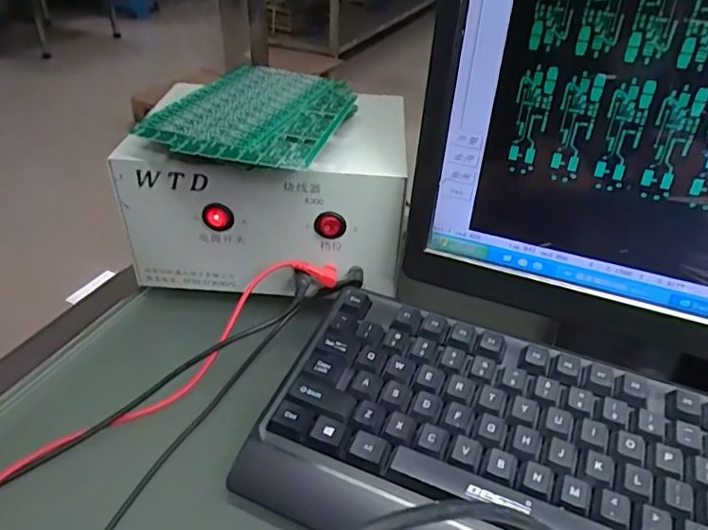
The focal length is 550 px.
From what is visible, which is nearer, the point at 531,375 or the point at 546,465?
the point at 546,465

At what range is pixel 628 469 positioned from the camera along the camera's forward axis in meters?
0.287

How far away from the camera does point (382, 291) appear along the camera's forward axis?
0.418m

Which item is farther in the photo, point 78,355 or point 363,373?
point 78,355

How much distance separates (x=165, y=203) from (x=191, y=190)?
0.93 inches

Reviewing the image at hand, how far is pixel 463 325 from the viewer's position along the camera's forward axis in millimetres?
363

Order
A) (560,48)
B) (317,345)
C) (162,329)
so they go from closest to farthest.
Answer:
(560,48)
(317,345)
(162,329)

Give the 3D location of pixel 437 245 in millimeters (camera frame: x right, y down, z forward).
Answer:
(55, -13, 358)

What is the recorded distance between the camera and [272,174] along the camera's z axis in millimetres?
359

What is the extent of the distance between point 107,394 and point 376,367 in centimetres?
20.9

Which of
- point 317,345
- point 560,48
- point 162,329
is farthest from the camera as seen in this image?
point 162,329

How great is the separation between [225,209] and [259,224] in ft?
0.086

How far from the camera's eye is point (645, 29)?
0.877 ft

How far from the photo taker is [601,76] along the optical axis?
0.283 metres

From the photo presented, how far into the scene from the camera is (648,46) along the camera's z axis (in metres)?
0.269

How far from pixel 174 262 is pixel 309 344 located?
0.132 m

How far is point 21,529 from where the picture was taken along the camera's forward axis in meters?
0.305

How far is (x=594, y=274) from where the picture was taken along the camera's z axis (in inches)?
12.84

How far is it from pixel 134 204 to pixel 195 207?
0.142 feet

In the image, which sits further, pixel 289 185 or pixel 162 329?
pixel 162 329

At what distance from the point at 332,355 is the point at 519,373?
0.115m

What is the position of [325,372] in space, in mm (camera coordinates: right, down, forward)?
(-18, 66, 335)

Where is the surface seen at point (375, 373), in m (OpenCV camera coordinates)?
(0.013, 0.067, 0.336)
